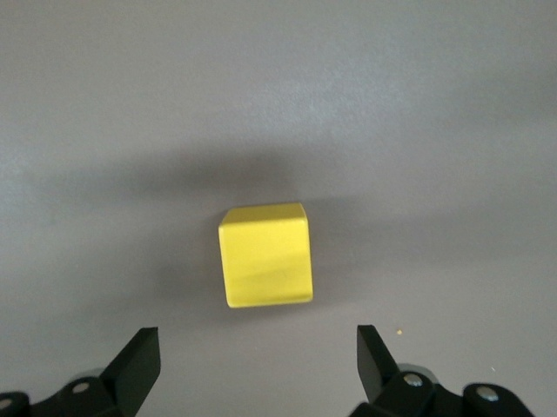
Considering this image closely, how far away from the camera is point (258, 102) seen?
21.3cm

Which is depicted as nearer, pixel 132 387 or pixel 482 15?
pixel 132 387

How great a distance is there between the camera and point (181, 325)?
24.4 cm

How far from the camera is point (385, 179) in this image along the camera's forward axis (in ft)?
0.732

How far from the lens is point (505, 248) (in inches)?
9.19

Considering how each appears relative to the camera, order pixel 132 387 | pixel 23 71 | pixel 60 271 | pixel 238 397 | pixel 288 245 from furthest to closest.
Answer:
pixel 238 397
pixel 60 271
pixel 23 71
pixel 288 245
pixel 132 387

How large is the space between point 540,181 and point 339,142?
0.453 feet

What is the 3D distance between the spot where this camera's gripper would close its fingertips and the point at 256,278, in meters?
0.033

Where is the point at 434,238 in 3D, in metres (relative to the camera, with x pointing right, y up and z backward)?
(0.106, -0.020, -0.232)

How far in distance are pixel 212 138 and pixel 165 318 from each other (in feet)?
0.438

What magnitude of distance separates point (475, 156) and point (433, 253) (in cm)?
7.0

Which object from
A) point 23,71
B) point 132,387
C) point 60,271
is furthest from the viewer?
point 60,271

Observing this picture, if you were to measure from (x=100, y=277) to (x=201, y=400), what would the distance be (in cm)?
12.1

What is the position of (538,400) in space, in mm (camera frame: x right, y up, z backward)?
(199, -147, -259)

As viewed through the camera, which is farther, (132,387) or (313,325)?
(313,325)

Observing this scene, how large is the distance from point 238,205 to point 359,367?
12.4 centimetres

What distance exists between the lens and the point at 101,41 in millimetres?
204

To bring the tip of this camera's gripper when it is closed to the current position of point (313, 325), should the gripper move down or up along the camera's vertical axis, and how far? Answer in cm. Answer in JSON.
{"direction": "down", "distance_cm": 2.4}

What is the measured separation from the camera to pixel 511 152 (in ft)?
0.720

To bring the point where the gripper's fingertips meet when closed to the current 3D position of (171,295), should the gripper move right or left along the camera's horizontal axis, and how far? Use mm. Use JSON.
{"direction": "left", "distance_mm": 67}

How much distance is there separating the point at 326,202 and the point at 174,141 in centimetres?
10.8

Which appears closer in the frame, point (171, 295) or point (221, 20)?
point (221, 20)

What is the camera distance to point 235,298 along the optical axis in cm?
19.1

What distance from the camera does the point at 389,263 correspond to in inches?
9.27

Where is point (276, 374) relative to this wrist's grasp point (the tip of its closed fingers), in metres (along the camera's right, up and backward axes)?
(0.008, -0.065, -0.089)

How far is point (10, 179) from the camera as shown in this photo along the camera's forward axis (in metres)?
0.221

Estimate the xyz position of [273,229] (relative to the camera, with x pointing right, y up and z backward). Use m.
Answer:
(-0.004, -0.011, -0.184)
